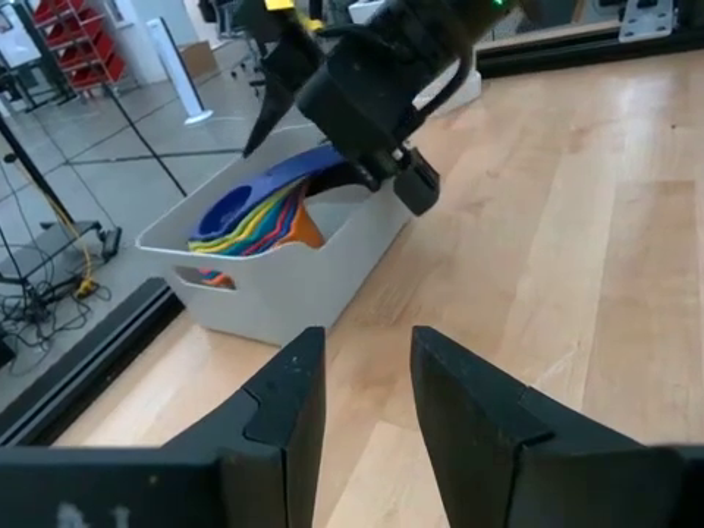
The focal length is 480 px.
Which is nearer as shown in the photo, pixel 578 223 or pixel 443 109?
pixel 578 223

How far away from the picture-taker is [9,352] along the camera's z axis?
1894 mm

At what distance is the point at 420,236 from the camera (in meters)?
0.38

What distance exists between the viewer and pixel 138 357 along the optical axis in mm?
356

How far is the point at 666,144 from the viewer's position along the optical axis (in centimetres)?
39.0

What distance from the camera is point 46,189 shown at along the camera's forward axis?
8.340ft

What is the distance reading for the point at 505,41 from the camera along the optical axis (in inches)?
26.60

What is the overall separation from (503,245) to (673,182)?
13.1cm

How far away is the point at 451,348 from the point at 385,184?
249 millimetres

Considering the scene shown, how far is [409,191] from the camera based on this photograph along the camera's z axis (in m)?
0.32

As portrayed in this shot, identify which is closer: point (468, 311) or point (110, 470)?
point (110, 470)

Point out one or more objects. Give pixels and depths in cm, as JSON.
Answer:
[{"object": "measuring cups", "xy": [255, 220], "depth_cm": 31.0}]

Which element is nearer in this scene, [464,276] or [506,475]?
[506,475]

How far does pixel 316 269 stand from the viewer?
29.4 cm

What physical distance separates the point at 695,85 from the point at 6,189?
407.3 cm

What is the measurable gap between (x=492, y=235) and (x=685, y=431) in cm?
18.1

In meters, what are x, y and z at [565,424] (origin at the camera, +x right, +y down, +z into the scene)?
(0.028, 0.021, 0.063)

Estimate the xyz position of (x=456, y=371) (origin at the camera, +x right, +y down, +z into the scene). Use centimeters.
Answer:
(1.8, 1.9, 8.3)
